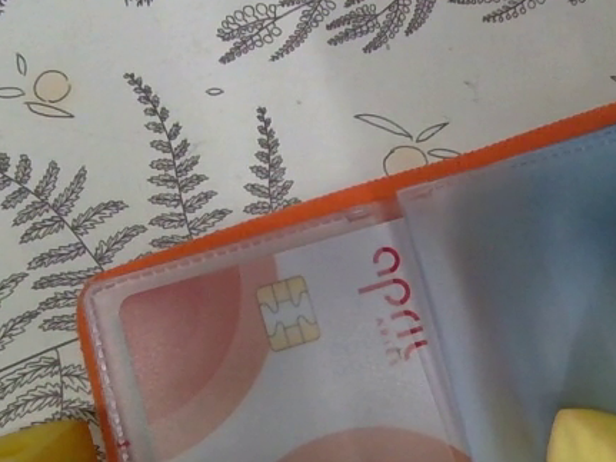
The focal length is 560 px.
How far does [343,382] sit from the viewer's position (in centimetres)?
9.1

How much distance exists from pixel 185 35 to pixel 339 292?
0.063 m

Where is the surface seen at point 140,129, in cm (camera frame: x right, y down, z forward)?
(-3.4, -2.0, 11.2)

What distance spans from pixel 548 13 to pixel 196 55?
0.073 metres

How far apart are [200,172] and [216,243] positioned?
0.63 inches

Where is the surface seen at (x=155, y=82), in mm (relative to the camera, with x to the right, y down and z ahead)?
(-31, -30, 114)

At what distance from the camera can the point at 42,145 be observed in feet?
0.367

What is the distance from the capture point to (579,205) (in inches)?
3.81

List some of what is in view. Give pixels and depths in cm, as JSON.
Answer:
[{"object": "holder", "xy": [235, 232], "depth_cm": 10.5}, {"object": "worktop", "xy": [63, 39], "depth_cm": 11.6}]

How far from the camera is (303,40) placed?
115 mm

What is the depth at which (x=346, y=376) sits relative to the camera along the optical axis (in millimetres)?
91

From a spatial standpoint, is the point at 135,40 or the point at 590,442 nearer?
the point at 590,442

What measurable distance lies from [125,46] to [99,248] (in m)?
0.042

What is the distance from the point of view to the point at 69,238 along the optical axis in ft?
0.355

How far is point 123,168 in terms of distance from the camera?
11.1 centimetres

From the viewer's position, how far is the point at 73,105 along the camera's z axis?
113mm

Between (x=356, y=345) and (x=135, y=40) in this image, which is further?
(x=135, y=40)
